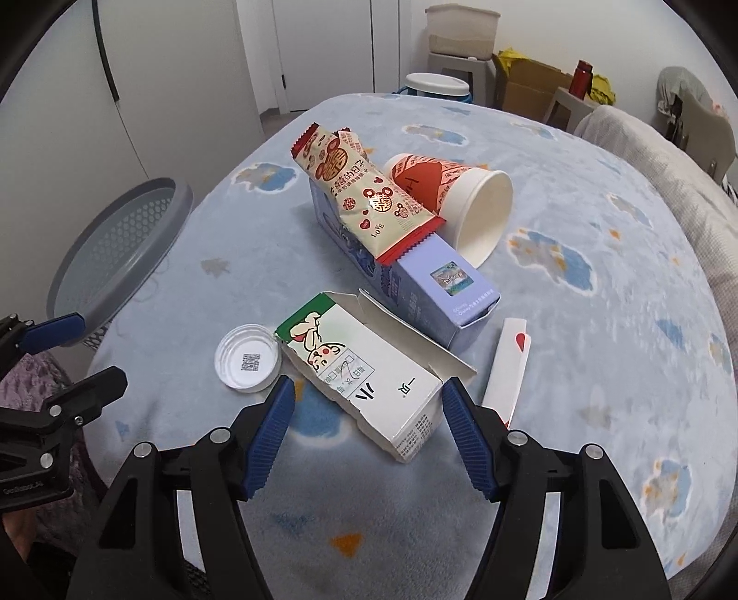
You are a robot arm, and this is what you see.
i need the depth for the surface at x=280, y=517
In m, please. 0.108 m
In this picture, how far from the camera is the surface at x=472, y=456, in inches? 3.1 in
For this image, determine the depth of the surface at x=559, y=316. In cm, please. 16.4 cm
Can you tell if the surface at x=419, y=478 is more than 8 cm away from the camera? Yes
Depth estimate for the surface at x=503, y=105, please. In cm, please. 99.9 cm
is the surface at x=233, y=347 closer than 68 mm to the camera No
